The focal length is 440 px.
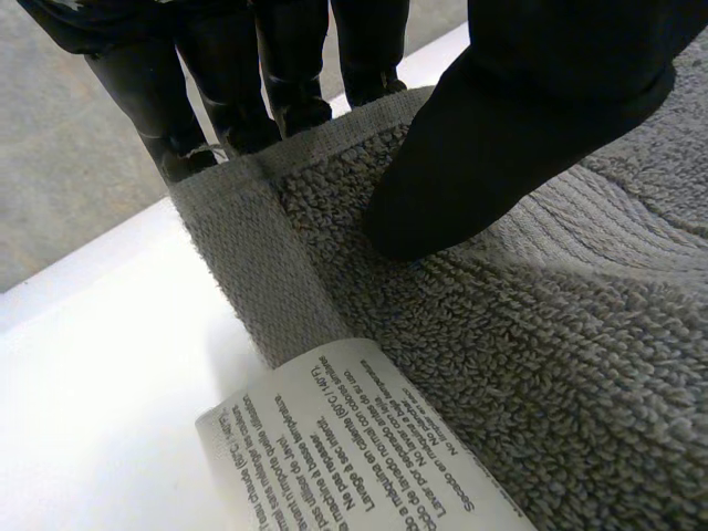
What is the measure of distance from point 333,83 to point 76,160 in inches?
12.77

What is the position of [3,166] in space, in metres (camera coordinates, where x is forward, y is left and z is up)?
(0.454, 0.371, 0.109)

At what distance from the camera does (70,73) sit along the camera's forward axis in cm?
45.1

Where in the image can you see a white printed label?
[354,441]

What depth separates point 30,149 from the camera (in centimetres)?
45.9

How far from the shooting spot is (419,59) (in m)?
0.569

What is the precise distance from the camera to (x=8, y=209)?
0.469m

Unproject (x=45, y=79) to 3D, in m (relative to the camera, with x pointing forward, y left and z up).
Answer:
(0.444, 0.319, 0.197)

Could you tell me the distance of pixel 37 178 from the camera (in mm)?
471

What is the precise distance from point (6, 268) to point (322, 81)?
43.7cm

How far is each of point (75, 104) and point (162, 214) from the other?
14.4 cm

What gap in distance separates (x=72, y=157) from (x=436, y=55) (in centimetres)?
45.2

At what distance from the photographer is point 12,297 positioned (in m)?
0.464

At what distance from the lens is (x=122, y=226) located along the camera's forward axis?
508mm

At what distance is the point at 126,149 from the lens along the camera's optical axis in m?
0.499
